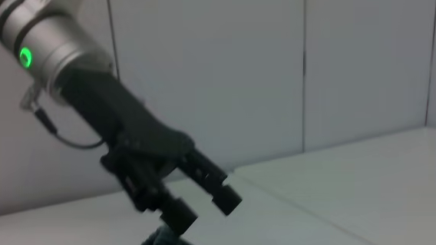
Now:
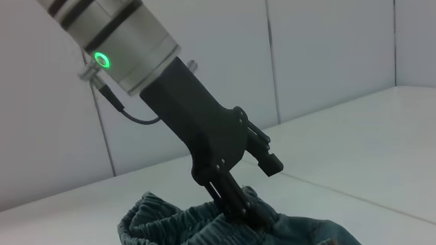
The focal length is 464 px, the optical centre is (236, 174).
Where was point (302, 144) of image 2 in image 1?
[325, 177]
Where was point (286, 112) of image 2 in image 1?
[312, 141]
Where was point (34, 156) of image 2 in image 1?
[57, 160]
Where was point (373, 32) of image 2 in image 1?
[409, 70]
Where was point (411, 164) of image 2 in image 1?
out of view
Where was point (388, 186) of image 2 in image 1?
[410, 238]
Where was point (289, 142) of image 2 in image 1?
[312, 174]
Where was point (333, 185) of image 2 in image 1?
[353, 229]
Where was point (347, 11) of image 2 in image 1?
[385, 47]
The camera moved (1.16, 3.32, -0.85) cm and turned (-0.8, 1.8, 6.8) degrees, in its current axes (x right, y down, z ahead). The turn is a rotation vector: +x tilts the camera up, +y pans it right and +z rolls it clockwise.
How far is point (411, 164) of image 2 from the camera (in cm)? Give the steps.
Match in image 1: out of view, so can't triangulate
Estimated depth ~ 70.7 cm
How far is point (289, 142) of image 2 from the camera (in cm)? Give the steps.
Match in image 1: (312, 174)
Lens distortion: small
With the camera's turn undone = (312, 174) rotated by (0.8, -1.8, -6.8) degrees = (296, 159)
Shift in y = 159 - 142 = 17 px
Pixels from centre = 159 - 174 = -15 px
Depth = (focal length * move down - pixels from centre * move ahead) / shift = (464 * 3.32 - (-15) * (-0.85)) / 17 = (1540.48 - 12.75) / 17 = 1527.73 / 17 = 89.9 cm
